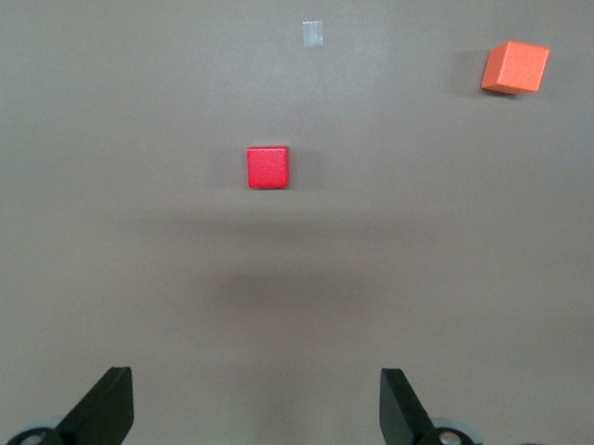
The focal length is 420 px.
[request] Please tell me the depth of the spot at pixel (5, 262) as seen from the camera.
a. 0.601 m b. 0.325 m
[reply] a. 0.601 m
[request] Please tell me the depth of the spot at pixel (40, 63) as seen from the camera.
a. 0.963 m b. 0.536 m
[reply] b. 0.536 m
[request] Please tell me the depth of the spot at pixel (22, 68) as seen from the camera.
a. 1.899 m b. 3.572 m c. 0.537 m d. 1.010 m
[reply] c. 0.537 m
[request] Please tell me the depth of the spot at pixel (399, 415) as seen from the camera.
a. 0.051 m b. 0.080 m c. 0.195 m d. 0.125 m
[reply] d. 0.125 m
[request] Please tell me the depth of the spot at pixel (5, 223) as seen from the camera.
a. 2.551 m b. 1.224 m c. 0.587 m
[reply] c. 0.587 m
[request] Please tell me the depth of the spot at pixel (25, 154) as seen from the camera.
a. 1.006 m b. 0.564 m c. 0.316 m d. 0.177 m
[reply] b. 0.564 m
